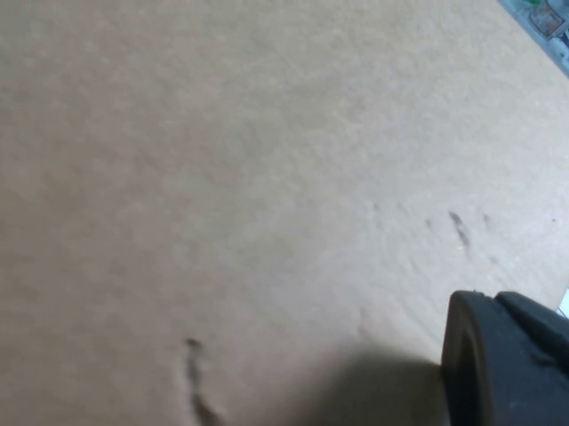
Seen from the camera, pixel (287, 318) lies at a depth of 3.8 inches.
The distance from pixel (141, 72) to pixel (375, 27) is 3.7 inches.
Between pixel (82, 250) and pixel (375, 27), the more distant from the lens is pixel (375, 27).
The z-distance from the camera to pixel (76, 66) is 4.0 inches.
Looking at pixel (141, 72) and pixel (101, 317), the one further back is pixel (141, 72).
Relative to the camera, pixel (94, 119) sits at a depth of 3.8 inches.
